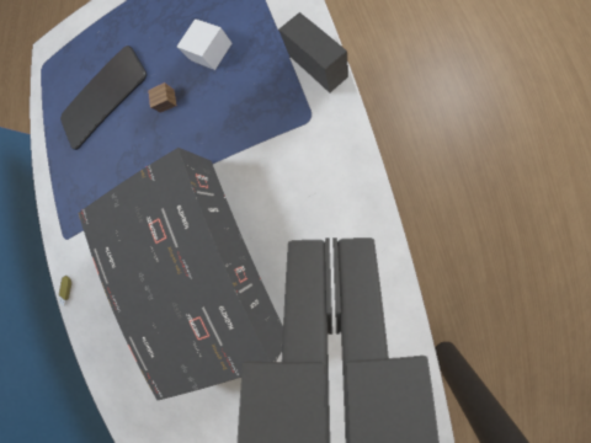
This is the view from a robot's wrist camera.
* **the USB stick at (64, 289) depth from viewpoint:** 42.7 cm.
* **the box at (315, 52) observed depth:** 30.5 cm.
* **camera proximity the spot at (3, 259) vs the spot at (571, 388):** The spot at (3, 259).
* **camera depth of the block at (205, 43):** 35.2 cm.
